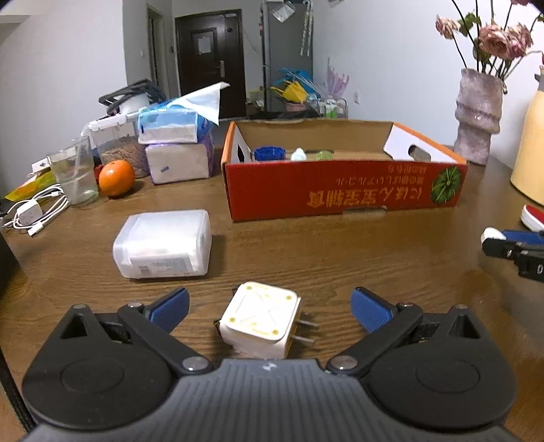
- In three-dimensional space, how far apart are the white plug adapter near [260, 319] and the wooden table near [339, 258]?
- approx. 11.8 cm
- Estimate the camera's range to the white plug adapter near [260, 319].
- approx. 14.7 cm
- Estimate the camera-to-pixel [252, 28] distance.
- approx. 349.1 cm
